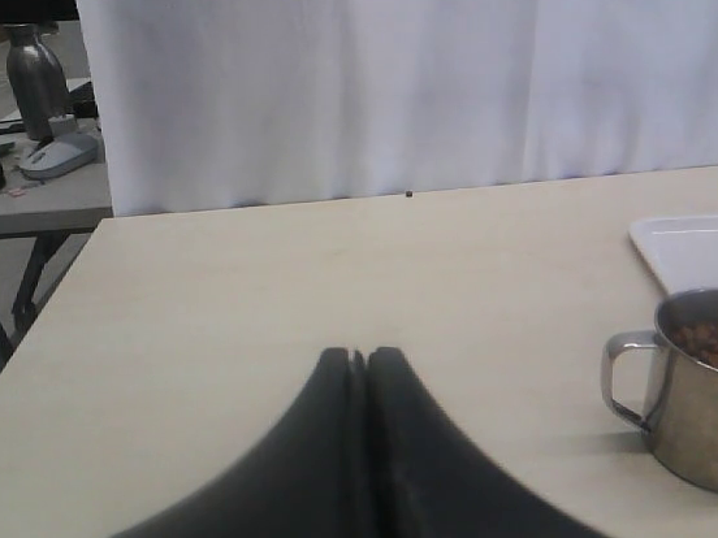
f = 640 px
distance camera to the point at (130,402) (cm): 42.8
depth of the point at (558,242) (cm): 56.9
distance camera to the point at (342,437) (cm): 8.4
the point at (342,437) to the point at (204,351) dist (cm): 40.2
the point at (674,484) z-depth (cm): 34.1
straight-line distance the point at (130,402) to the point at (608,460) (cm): 29.7
